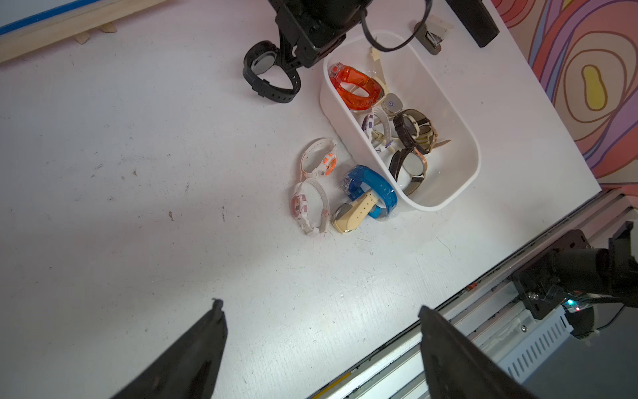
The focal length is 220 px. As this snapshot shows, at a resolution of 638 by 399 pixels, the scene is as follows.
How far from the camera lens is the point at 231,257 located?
26.4 centimetres

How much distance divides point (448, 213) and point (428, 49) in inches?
12.23

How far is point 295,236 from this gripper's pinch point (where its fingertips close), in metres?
0.196

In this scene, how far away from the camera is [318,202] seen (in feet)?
1.013

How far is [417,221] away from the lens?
343 mm

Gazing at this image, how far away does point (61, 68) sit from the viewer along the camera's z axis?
0.873 feet

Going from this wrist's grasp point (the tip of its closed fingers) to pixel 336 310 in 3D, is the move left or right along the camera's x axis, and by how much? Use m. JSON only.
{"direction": "right", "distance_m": 0.022}

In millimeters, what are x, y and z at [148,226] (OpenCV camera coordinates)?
(-193, 31, 250)

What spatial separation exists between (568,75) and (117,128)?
34.22 inches

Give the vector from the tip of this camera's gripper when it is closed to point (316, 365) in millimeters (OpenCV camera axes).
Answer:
(-4, 134, 164)

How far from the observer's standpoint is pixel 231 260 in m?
0.263

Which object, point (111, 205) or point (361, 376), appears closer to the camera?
point (111, 205)

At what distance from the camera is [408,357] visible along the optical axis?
28.8 centimetres

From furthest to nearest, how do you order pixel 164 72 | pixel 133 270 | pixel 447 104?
1. pixel 447 104
2. pixel 164 72
3. pixel 133 270

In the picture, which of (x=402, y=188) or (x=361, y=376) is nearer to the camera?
(x=361, y=376)

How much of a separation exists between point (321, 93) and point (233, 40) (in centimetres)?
15.5

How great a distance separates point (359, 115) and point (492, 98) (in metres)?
0.320

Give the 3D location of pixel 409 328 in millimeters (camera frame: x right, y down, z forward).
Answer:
(123, 169, 305)

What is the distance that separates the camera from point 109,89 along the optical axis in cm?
27.4

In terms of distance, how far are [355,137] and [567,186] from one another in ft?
1.575

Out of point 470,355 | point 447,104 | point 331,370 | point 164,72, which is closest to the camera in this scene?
point 470,355

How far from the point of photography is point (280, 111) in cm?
32.7

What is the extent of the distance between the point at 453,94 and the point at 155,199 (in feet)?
1.698

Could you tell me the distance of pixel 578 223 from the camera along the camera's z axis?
1.402 feet

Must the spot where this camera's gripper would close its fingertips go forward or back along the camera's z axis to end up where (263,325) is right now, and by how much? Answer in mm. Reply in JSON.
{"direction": "forward", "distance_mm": 160}

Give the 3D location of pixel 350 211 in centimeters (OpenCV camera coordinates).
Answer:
(3.8, 1.7, 27.4)

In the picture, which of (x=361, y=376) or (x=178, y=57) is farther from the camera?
(x=178, y=57)
